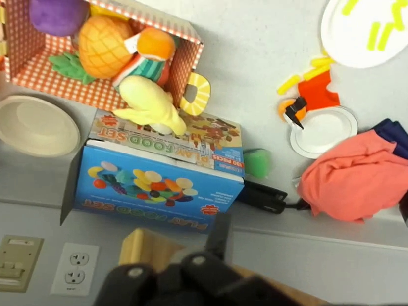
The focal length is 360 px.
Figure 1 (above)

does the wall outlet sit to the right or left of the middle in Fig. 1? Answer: left
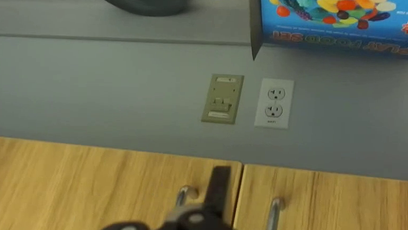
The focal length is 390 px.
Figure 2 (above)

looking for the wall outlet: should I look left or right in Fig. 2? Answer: right
